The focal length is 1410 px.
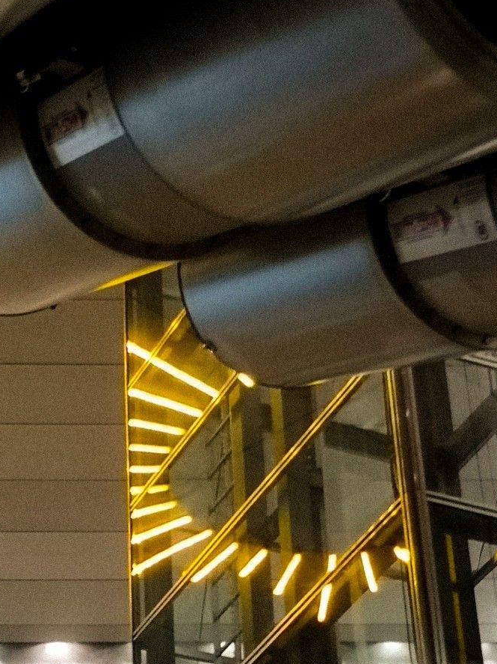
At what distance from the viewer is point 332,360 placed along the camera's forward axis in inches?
134

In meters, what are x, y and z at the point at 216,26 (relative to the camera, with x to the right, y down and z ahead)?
(-0.06, -0.54, 2.53)

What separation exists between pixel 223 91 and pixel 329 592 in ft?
14.7

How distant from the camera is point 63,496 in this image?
378 inches

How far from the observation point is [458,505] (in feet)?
20.5

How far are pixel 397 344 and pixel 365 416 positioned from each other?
11.5ft

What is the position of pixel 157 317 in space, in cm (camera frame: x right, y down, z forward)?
(-56, -9, 870)

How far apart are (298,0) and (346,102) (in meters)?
0.18

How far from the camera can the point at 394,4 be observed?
7.47ft

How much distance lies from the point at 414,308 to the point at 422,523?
9.93 feet

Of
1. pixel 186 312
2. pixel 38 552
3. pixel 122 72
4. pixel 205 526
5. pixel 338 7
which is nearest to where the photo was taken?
pixel 338 7

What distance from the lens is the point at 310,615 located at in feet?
22.4

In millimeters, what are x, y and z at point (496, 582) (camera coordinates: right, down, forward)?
(1099, 1113, 6277)

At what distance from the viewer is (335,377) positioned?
11.3 feet

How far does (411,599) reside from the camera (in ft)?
19.5

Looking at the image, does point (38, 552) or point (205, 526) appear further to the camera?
point (38, 552)

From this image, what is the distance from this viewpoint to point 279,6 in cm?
242

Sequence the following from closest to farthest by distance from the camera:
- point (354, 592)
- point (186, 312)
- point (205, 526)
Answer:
1. point (186, 312)
2. point (354, 592)
3. point (205, 526)

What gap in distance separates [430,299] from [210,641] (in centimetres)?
521

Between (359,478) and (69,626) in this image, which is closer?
(359,478)

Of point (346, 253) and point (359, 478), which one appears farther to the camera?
point (359, 478)

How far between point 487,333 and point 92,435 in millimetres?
6024

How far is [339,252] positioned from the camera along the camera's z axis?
3.19m
